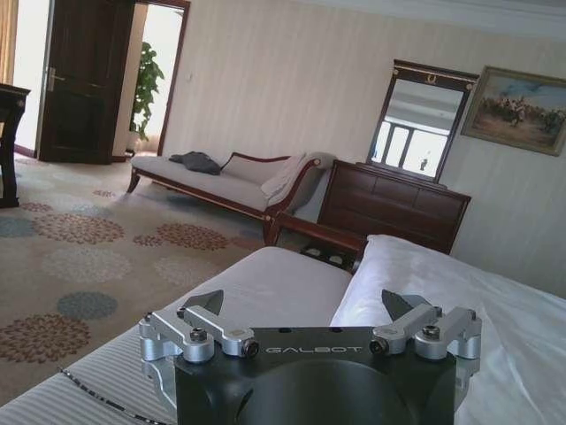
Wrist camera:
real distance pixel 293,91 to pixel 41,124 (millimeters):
2617
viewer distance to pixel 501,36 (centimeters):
297.6
